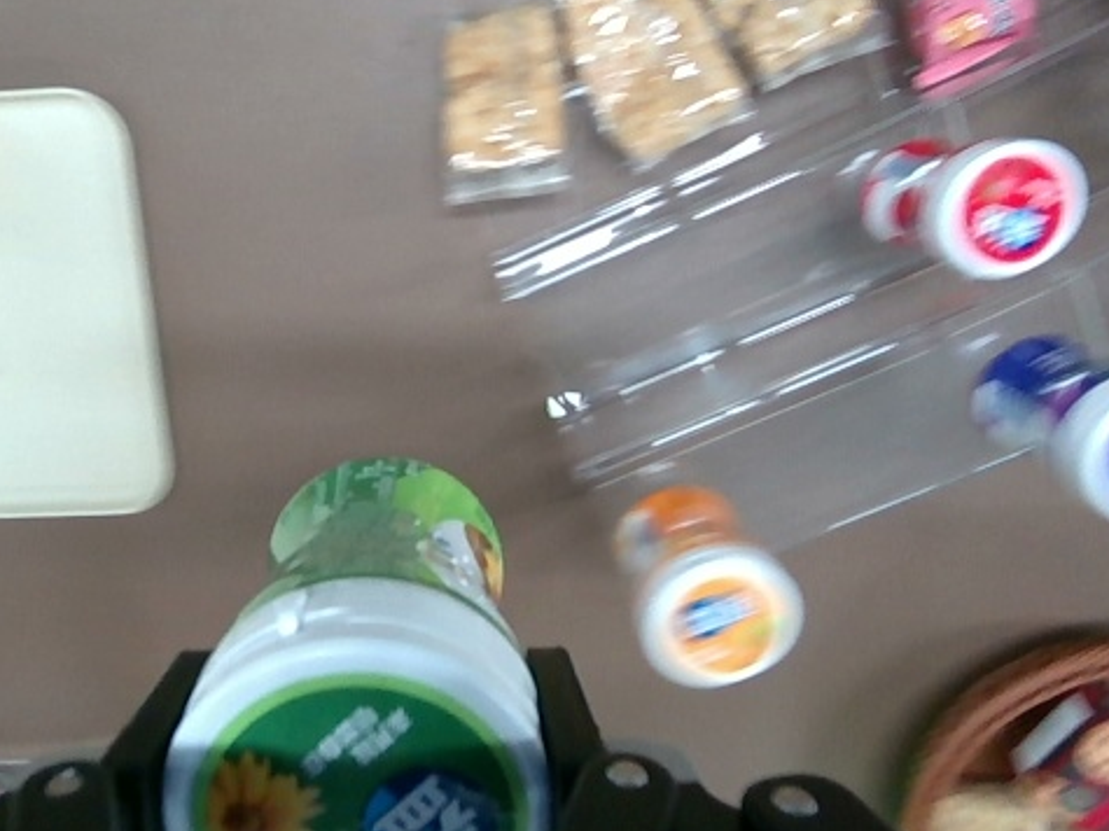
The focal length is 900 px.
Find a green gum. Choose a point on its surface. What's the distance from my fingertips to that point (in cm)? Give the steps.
Where the fingertips would meet: pixel (378, 684), depth ≈ 15.5 cm
Green gum: pixel (363, 713), depth ≈ 11.9 cm
Ahead = object depth - fingertip depth = 11.9 - 15.5 = -3.6 cm
Right of the fingertips ≈ 0.0 cm
Down from the fingertips ≈ -0.9 cm
Straight-line distance = sqrt(ahead^2 + right^2 + down^2) = sqrt((-3.6)^2 + 0.0^2 + (-0.9)^2) = 3.7 cm
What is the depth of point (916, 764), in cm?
62.7
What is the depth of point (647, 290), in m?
0.55
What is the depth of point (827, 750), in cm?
62.6
